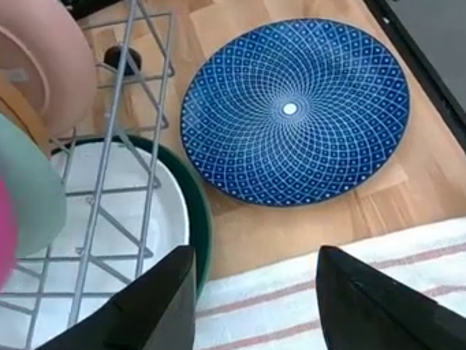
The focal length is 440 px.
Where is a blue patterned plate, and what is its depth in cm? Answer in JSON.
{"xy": [297, 104], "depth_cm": 43.5}
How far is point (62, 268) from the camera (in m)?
0.418
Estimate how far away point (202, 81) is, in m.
0.463
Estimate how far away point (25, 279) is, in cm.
42.5
